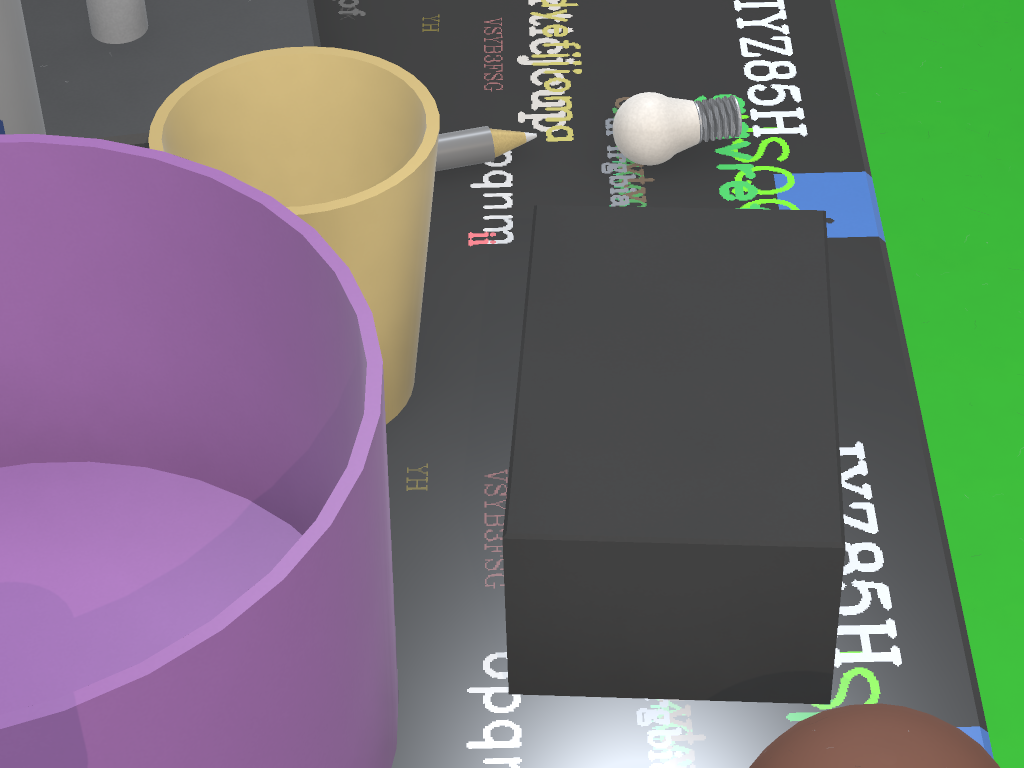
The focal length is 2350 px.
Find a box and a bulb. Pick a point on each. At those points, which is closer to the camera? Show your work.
Box: pixel (675, 458), depth: about 48.7 cm
Bulb: pixel (671, 125), depth: about 63.4 cm
Compare the depths: 48.7 < 63.4
Closer: box
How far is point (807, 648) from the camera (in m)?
0.488
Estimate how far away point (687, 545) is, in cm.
47.0
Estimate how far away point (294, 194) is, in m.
0.574
